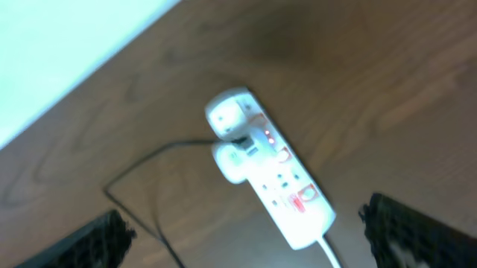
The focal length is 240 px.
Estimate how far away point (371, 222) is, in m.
0.080
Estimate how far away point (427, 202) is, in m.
0.273
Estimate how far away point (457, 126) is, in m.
0.274
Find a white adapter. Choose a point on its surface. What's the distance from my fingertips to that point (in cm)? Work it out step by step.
Where the fingertips would meet: at (235, 221), depth ~ 9.5 cm
White adapter: at (258, 161), depth ~ 27.4 cm
Ahead = object depth - fingertip depth = 27.4 - 9.5 = 17.9 cm
Right of the fingertips ~ 2.6 cm
Down from the fingertips ~ -0.3 cm
Distance = sqrt(ahead**2 + right**2 + down**2) = sqrt(17.9**2 + 2.6**2 + (-0.3)**2) = 18.1 cm
